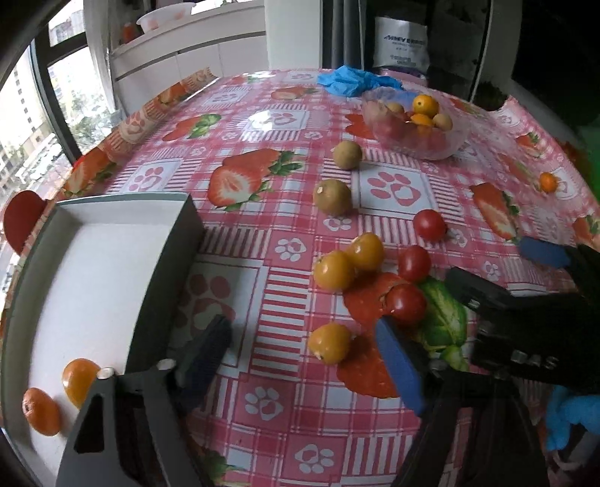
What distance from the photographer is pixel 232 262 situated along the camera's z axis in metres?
0.146

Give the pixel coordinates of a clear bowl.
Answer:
(413, 144)

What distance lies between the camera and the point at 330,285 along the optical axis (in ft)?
0.401

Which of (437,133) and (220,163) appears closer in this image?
(437,133)

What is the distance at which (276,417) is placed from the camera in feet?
0.315

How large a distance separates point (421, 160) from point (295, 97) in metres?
0.227

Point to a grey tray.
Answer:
(86, 262)

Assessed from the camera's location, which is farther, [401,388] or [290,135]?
[290,135]

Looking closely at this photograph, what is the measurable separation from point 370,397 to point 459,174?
0.234 m

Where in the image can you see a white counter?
(180, 41)

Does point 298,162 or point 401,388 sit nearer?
point 401,388

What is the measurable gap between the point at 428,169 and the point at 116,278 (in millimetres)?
298

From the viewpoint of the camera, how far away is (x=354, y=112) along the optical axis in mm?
271

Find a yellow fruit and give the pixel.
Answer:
(330, 343)

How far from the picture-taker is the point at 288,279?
0.453 ft

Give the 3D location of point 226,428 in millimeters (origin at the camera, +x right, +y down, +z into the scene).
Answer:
(-40, 90, 91)

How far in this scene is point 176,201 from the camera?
0.135 m

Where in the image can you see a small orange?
[548,182]

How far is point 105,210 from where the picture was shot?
149 mm

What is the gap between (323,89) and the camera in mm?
332

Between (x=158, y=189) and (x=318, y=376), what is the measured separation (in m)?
0.216

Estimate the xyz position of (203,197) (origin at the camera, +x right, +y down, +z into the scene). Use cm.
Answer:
(-8.5, -5.0, 18.0)
